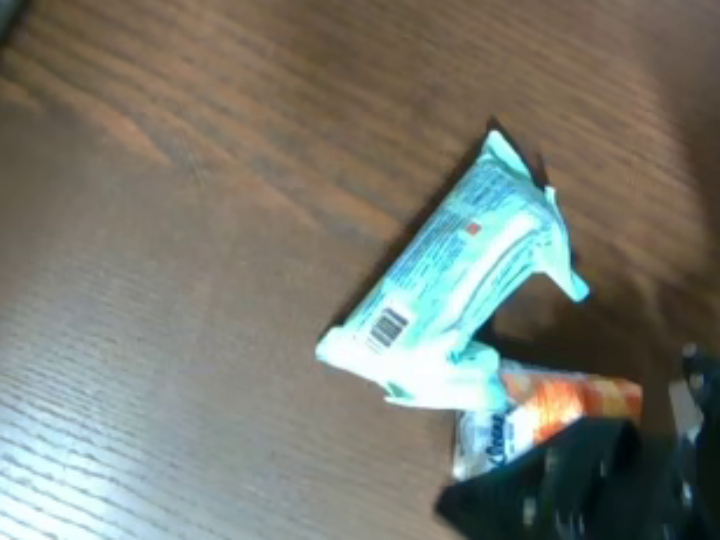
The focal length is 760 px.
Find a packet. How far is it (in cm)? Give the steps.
Position in the image: (492, 239)
Endpoints: (389, 401), (555, 199)
Span in pixels = √((555 − 389)² + (401 − 199)²) = 261 px
Real span ≈ 11.2 cm
Distance = focal length × real span ÷ span in pixels = 760 × 11.2 ÷ 261 = 32.6 cm
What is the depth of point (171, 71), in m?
0.34
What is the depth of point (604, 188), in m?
0.37
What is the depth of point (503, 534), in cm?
25.5
